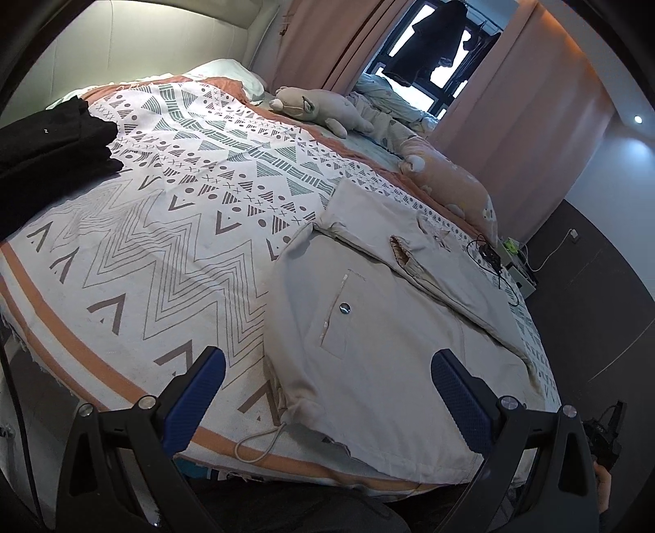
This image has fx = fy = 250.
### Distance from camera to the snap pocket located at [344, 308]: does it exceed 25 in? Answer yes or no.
no

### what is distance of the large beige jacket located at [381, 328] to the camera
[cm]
31.5 cm

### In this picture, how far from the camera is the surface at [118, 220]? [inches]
8.8 in

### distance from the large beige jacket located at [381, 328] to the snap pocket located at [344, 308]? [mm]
55 mm

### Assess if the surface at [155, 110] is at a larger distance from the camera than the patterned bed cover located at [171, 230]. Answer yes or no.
yes

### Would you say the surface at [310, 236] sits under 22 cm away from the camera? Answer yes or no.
no

